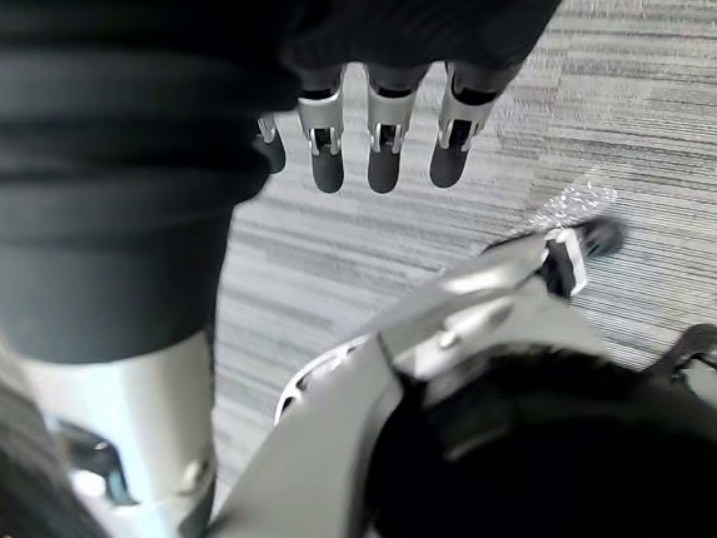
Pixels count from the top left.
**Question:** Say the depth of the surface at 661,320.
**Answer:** 54.4 cm

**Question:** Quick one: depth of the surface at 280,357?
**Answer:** 85.8 cm

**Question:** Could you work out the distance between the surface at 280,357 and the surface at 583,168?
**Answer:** 68.2 cm

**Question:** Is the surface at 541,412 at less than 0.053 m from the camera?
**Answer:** no

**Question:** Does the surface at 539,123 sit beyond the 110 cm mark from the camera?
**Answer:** no

